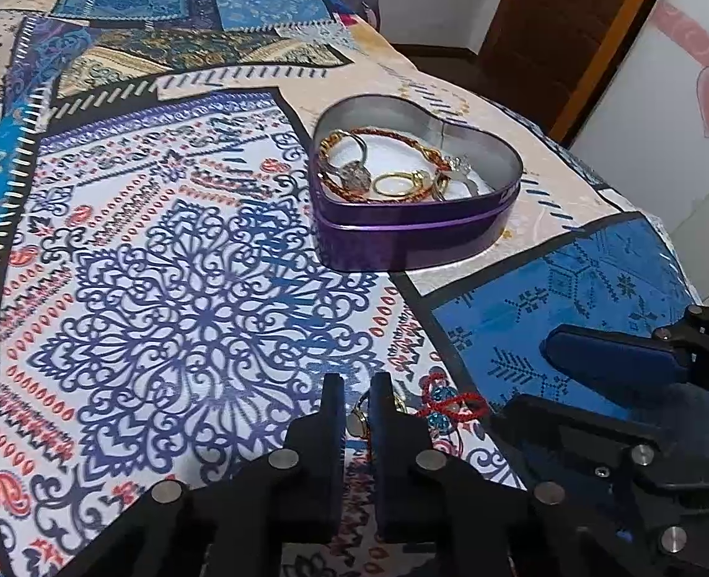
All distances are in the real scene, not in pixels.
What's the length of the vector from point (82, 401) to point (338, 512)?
0.091 m
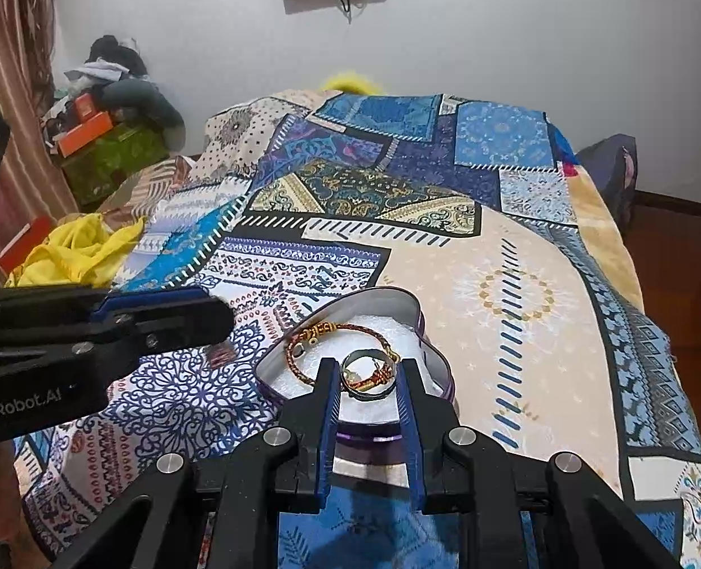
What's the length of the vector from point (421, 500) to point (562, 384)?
0.138 m
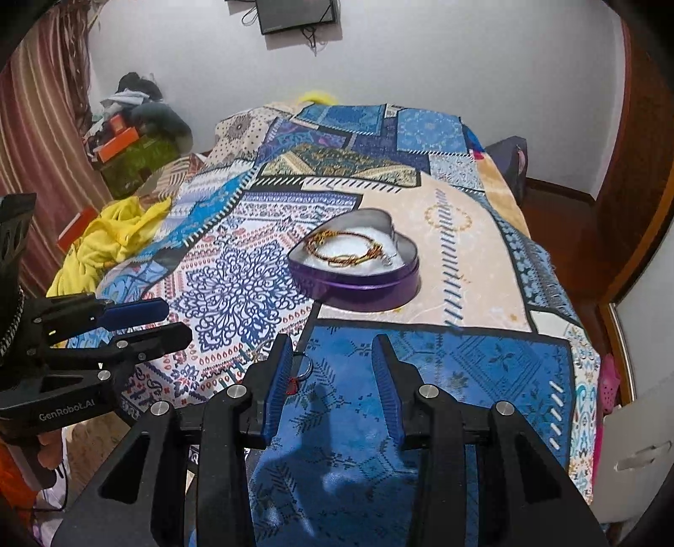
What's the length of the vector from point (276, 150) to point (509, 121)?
1.445 m
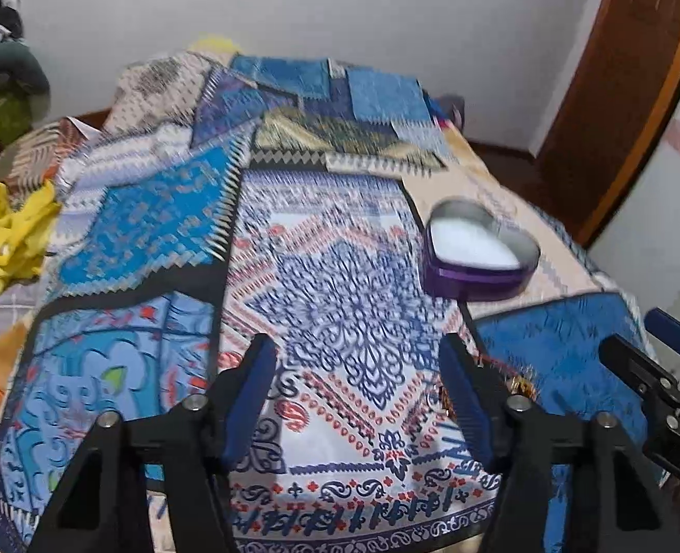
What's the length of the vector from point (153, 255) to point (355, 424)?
0.176 m
